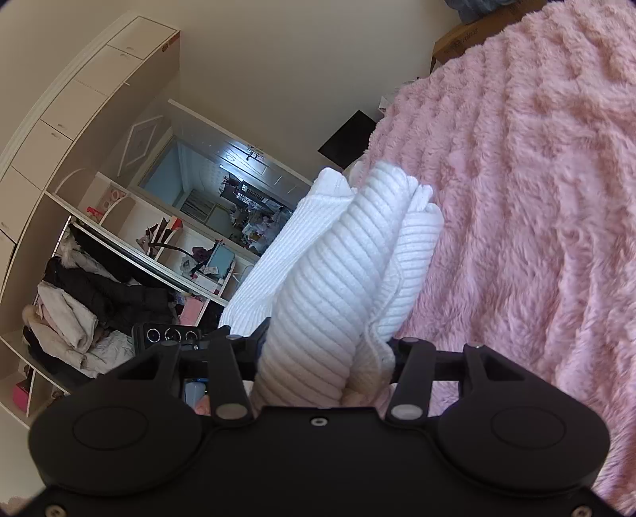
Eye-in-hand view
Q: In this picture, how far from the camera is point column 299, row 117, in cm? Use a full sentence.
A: The estimated depth of point column 299, row 117 from the camera is 225.2 cm.
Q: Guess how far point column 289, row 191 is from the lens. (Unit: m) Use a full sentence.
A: Point column 289, row 191 sits 3.245 m from the camera.
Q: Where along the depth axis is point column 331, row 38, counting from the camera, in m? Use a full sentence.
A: The range from the camera to point column 331, row 38 is 1.463 m.
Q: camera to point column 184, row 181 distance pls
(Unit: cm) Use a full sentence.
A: The camera is separated from point column 184, row 181 by 410.6 cm.
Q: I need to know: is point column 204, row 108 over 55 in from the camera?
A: Yes
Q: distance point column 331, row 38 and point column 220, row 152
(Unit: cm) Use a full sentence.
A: Point column 331, row 38 and point column 220, row 152 sit about 196.4 cm from each other.
